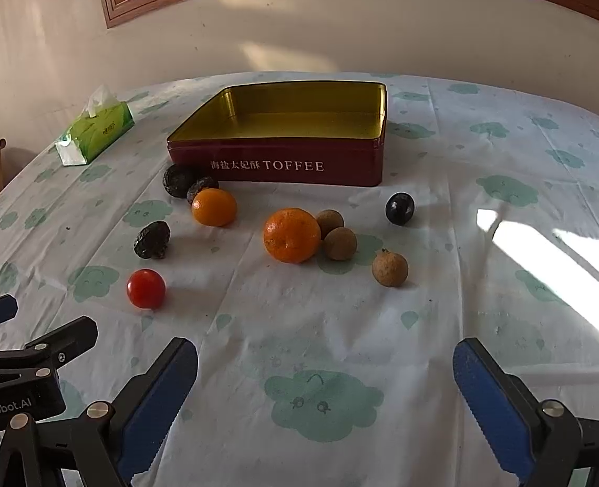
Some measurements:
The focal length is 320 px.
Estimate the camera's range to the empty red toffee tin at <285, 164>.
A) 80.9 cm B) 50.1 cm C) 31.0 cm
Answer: C)
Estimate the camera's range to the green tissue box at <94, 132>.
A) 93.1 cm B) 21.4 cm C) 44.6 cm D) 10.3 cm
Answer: C)
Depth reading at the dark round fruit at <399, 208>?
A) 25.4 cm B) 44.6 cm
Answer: A)
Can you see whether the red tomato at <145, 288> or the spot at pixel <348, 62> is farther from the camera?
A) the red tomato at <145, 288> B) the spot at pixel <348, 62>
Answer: B)
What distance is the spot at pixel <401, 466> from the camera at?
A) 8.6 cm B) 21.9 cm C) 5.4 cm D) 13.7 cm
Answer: D)
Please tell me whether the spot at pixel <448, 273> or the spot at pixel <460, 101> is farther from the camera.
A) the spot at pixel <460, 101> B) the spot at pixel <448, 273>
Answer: A)
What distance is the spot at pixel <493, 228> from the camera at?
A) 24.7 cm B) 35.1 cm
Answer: A)
